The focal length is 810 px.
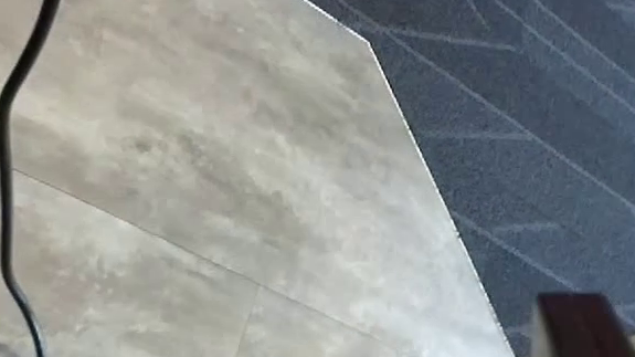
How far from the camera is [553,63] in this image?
1.586m

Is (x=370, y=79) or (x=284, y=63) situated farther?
(x=370, y=79)

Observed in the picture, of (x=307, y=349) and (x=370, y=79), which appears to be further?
(x=370, y=79)

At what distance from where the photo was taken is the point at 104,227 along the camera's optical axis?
0.966 m

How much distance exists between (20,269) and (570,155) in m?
1.017

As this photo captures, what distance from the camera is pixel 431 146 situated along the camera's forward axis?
131.5 cm

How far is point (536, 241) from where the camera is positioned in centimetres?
137.5

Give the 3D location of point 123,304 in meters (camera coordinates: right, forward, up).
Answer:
(-0.218, 0.946, -0.145)

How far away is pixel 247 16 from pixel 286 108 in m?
0.143

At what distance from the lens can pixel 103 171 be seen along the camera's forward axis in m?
0.991

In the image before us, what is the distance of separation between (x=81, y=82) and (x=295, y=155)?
0.292 m

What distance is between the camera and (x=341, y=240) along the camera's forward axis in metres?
1.146

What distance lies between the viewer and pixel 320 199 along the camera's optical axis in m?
1.148

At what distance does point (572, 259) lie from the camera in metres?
1.415

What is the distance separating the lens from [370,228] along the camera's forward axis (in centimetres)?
118.2

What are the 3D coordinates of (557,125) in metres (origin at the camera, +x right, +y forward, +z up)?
(0.460, 1.528, 0.103)

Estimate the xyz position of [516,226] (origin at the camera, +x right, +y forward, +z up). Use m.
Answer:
(0.342, 1.364, -0.081)

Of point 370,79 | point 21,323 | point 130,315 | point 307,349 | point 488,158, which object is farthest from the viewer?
point 488,158

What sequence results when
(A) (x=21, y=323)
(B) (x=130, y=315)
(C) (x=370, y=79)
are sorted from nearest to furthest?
(A) (x=21, y=323), (B) (x=130, y=315), (C) (x=370, y=79)

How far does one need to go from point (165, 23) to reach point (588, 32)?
971 mm

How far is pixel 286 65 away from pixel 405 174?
0.797ft

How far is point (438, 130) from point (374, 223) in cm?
23.8

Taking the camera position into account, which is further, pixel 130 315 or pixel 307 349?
pixel 307 349
